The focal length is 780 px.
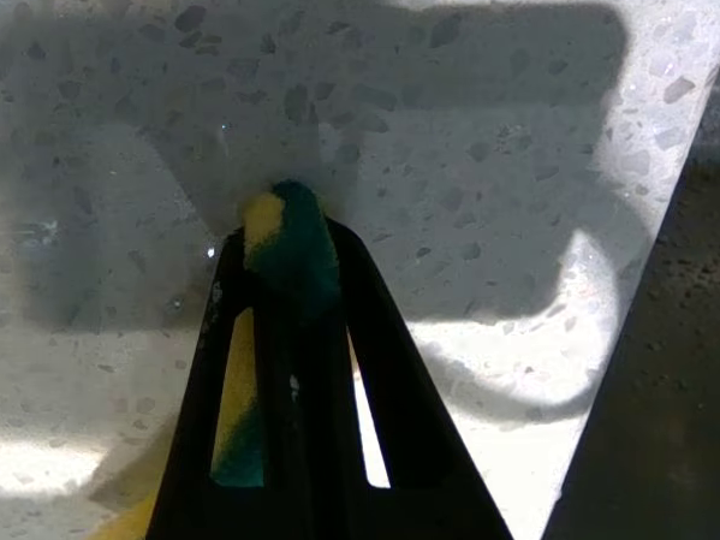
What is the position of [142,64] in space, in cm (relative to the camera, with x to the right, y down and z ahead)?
(-3.0, -2.8, 10.4)

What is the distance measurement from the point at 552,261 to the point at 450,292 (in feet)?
0.06

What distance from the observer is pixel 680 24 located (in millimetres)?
117

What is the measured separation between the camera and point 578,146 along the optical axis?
126 mm

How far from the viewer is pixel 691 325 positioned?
305mm

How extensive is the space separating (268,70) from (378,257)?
38 mm

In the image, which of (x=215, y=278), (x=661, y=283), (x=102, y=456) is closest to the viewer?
(x=215, y=278)

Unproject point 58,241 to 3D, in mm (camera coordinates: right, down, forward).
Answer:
(-47, -5, 117)

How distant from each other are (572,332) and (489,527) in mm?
74

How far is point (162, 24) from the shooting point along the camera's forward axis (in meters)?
0.10

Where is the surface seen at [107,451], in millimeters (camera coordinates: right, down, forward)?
(-49, 36, 147)

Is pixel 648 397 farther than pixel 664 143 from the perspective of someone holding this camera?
Yes

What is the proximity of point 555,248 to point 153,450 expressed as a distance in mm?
83

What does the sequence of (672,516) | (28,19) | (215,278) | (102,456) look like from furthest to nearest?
1. (672,516)
2. (102,456)
3. (215,278)
4. (28,19)

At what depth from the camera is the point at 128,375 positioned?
13.6 cm

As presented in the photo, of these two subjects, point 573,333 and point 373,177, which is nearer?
point 373,177

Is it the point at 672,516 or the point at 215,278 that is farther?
the point at 672,516

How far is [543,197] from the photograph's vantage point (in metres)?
0.13

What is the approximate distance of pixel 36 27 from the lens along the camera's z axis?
9.6 centimetres

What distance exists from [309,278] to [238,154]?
2.3 centimetres

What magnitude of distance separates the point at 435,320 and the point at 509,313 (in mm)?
13

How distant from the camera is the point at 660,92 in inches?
4.81

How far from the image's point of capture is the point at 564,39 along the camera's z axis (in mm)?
115
